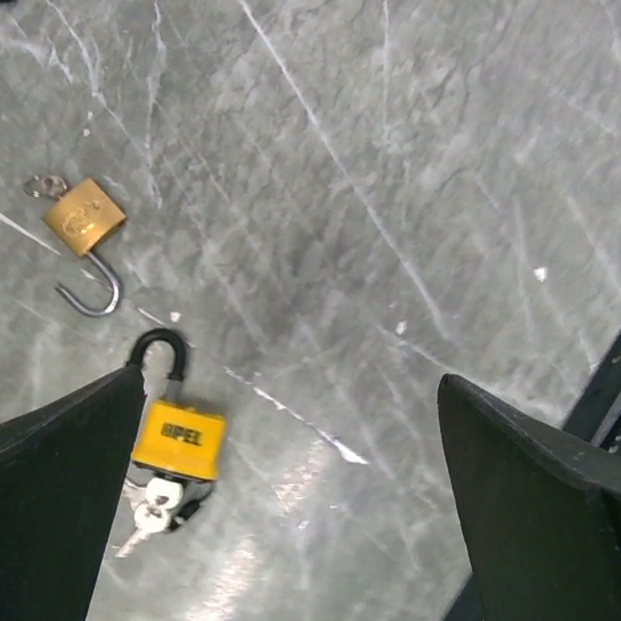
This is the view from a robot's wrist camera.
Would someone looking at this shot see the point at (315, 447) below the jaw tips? yes
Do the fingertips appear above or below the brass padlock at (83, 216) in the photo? below
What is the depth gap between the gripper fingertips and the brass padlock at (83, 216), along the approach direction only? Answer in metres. 0.153
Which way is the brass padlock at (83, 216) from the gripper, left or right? left
